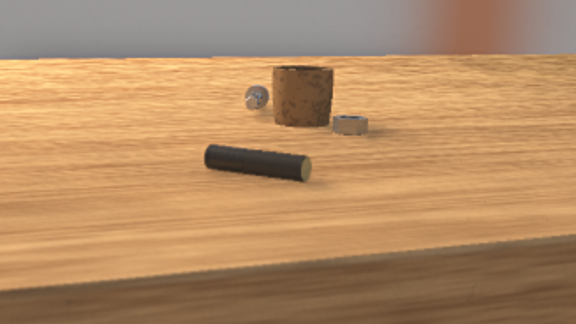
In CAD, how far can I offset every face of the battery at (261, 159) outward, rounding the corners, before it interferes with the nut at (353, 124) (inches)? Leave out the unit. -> 4.2
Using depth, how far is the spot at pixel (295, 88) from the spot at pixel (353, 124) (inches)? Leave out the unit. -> 1.6
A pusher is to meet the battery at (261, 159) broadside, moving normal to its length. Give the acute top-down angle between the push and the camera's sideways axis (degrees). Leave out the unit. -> 64
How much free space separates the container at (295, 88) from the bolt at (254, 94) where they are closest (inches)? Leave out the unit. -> 0.7
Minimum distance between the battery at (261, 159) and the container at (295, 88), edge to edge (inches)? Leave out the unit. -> 4.5
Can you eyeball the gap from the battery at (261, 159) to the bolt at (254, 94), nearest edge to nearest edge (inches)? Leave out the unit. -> 5.8
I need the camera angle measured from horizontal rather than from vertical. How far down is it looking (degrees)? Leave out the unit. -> 11
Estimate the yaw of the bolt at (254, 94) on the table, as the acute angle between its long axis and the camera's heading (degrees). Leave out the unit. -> 3
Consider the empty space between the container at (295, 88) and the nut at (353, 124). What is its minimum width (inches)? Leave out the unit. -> 0.5
